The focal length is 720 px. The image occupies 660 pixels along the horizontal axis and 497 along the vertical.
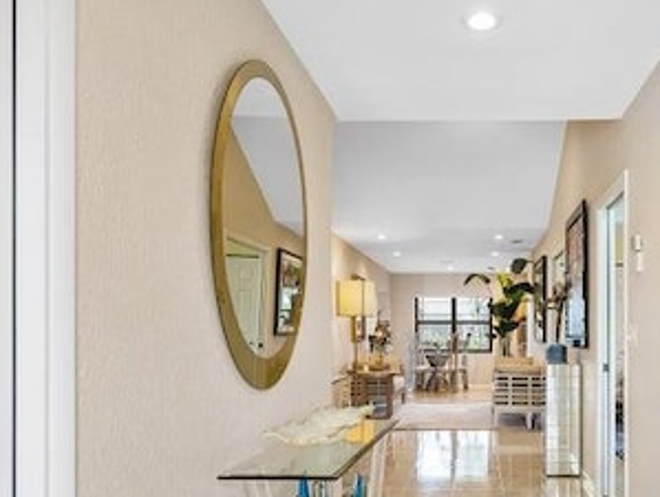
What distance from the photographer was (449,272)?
15563 millimetres

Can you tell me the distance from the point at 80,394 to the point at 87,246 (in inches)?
12.3

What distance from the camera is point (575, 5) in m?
2.75

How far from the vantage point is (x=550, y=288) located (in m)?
7.77

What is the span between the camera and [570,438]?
18.1 ft

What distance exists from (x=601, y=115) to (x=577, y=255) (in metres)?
1.80

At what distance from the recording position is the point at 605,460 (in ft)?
15.3

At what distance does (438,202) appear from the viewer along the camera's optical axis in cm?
867

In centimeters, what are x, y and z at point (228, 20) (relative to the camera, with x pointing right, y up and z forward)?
(-31, 74, 261)

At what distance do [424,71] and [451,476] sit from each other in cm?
352

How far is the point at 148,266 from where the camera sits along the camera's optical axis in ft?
6.32

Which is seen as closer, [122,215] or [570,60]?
[122,215]

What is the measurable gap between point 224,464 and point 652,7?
2.30m

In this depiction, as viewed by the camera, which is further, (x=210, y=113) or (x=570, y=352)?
(x=570, y=352)

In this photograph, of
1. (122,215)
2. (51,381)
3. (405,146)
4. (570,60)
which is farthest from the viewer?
(405,146)

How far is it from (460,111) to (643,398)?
185 centimetres

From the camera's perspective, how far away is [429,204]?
28.7 feet

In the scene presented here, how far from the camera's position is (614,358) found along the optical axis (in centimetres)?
470

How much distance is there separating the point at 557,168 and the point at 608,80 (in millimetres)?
4008

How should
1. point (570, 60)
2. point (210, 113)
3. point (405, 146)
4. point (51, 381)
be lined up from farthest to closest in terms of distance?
point (405, 146), point (570, 60), point (210, 113), point (51, 381)

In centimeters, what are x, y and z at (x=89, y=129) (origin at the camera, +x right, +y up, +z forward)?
(-49, 24, 170)

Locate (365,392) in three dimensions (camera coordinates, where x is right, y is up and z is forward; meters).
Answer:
(0.48, -1.92, 9.50)

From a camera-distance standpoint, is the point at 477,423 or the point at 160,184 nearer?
the point at 160,184
